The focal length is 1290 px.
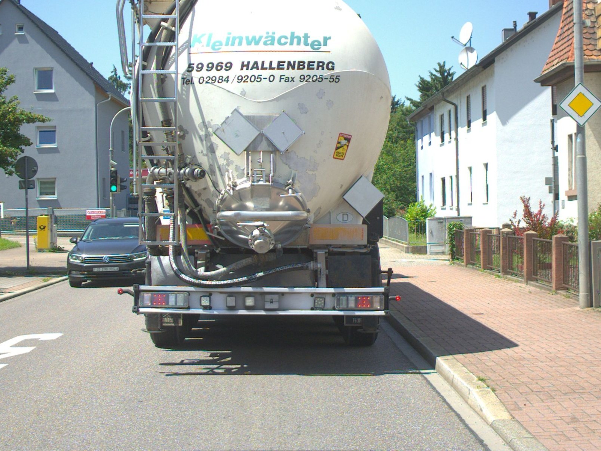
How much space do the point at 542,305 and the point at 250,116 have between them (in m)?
7.67

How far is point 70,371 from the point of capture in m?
12.2

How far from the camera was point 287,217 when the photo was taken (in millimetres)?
11273

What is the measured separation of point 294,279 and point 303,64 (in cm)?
199

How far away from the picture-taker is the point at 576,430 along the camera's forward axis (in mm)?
8690

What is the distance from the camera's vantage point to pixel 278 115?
37.8 feet

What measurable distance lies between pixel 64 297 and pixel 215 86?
13.3m

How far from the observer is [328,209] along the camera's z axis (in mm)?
11992

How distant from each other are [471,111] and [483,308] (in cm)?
3339

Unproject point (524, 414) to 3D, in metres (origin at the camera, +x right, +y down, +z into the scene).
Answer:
(1.61, 1.35, 9.26)

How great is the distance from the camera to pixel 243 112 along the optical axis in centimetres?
1148

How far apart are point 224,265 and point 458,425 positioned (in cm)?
368

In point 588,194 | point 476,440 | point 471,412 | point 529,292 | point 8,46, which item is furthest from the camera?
point 8,46

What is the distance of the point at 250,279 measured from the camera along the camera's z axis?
478 inches

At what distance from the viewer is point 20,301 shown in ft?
78.0

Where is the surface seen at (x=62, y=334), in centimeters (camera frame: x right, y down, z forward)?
(-304, 138, 1639)

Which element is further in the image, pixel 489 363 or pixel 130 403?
pixel 489 363

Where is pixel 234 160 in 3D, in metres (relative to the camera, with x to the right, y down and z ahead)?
(-0.60, -0.58, 11.57)

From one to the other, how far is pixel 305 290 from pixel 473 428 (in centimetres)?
323

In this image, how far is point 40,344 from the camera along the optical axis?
15.2 m

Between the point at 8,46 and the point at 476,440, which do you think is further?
the point at 8,46

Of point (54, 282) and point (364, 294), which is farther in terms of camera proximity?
point (54, 282)

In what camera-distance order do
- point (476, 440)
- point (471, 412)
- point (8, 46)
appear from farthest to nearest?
point (8, 46)
point (471, 412)
point (476, 440)
